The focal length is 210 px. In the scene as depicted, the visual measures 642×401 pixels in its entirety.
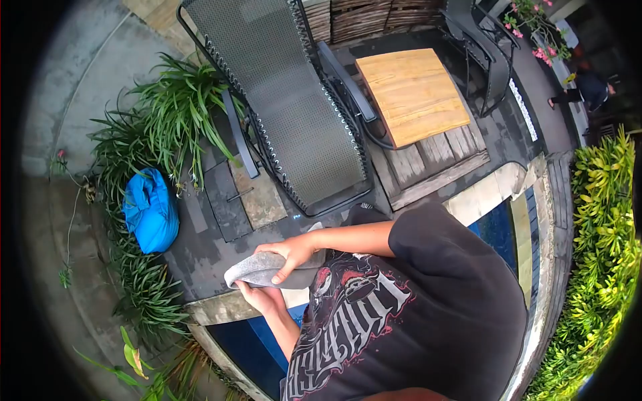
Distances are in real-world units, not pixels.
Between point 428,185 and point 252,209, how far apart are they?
1333 mm

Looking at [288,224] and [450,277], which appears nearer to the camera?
[450,277]

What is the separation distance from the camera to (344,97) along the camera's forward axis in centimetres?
107.7

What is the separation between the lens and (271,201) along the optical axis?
1507mm

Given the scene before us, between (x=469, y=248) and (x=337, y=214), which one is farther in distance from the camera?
(x=337, y=214)

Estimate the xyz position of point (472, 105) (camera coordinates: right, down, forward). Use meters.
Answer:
(1.251, -0.777, 1.432)

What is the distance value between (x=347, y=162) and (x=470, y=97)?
1.421 meters

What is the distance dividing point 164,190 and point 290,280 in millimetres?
1691

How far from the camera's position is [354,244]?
0.394 metres

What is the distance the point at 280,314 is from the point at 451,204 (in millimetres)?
1497

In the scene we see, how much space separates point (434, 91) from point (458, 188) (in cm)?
86.6

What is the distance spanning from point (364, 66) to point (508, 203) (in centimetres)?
208.3

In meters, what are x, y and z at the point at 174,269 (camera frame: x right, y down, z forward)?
(-1.548, 0.759, 1.448)

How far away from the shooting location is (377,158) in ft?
4.706

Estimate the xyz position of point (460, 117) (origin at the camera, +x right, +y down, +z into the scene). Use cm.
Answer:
(70.1, -40.9, 92.7)

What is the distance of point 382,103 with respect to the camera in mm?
925

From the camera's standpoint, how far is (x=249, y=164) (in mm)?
875

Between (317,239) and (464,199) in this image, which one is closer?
(317,239)

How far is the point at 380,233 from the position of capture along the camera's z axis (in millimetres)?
378

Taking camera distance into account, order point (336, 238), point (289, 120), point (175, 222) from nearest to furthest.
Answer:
point (336, 238) → point (289, 120) → point (175, 222)

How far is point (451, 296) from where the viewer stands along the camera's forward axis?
0.138 metres

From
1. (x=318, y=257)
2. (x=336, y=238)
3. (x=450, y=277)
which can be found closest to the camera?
(x=450, y=277)

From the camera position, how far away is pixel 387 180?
143.9 cm
